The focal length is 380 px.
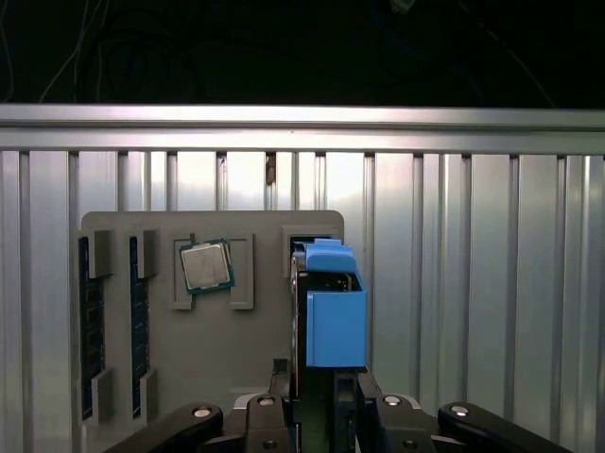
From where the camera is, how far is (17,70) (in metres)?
1.073

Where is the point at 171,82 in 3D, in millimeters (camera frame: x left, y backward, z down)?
(376, -1064, -427)

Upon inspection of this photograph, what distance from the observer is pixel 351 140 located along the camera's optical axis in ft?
0.995

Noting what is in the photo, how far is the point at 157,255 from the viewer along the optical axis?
0.290 m

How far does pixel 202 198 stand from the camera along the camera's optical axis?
11.91 inches

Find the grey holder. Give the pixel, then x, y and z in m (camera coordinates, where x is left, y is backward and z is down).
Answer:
(235,359), at (0.053, -0.297, 0.102)

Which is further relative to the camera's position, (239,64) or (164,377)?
(239,64)

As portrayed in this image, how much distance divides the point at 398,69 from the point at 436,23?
0.185 meters

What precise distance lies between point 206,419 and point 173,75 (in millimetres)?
1141

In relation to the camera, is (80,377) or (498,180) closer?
(80,377)

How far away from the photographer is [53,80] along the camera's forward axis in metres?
1.078

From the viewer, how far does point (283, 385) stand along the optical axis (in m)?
0.128

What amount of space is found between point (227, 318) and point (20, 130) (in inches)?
8.89

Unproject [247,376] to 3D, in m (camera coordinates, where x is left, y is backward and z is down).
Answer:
(0.044, -0.297, 0.116)

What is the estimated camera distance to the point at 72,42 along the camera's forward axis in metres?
1.075

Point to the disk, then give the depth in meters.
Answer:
[337, 321], 0.122 meters

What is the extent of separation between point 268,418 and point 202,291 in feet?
0.652

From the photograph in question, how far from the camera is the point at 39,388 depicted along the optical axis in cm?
30.3
